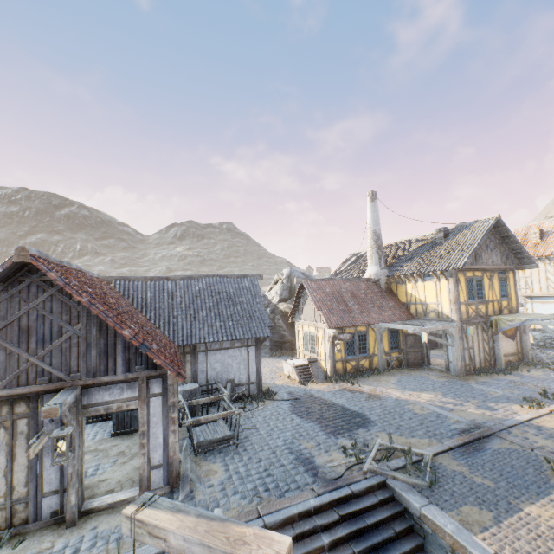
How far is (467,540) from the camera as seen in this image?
5324 mm

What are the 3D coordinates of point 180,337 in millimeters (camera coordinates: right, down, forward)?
(-4119, 2567, 11820)

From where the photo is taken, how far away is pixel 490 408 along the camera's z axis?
1105 centimetres

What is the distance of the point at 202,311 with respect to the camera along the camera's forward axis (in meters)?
13.1

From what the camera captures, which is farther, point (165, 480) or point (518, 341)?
point (518, 341)

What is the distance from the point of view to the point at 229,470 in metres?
7.80

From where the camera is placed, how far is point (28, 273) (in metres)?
6.12

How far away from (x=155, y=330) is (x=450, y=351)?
15.5 meters

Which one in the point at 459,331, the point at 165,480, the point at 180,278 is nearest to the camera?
the point at 165,480

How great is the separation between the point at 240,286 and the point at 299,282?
433 cm

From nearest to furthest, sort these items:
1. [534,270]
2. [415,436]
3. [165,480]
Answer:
[165,480], [415,436], [534,270]

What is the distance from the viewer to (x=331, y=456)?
8242mm

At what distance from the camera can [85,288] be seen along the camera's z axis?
22.3 ft

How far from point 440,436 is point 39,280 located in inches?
480

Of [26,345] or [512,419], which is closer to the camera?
[26,345]

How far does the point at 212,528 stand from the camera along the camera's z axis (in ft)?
7.28

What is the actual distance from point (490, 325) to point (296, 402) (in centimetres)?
1248

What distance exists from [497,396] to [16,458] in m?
16.7

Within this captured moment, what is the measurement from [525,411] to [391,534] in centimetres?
828

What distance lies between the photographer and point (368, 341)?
16641mm

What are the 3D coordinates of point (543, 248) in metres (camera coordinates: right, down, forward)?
(20.60, -2.24, 21.44)

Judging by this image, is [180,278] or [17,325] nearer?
[17,325]

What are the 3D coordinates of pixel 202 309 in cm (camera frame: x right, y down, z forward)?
(-352, 154, 1318)
